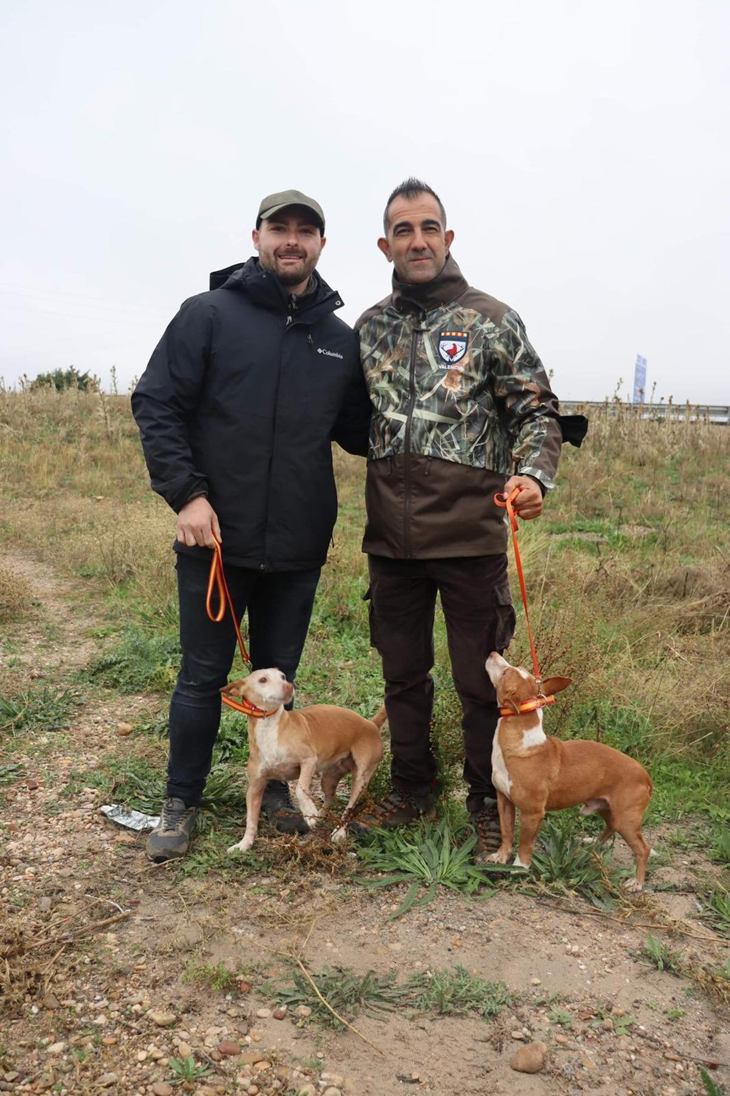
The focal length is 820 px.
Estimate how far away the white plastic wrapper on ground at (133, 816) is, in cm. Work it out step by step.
Opposite edges: (99, 809), (156, 827)
Physical span ≈ 27.8 cm
Span in pixels = √((156 − 99)² + (827 − 809)²) = 60 px
Distance from the camera = focal length × physical span / span in pixels = 820 × 27.8 / 60 = 379.9 cm
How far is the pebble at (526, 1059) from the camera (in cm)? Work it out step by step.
Opposite edges: (510, 1058), (547, 1058)
Physical span ≈ 10.6 cm
Span in pixels = 547 − 510 = 37 px
Distance from the camera = focal length × physical span / span in pixels = 820 × 10.6 / 37 = 234.9 cm
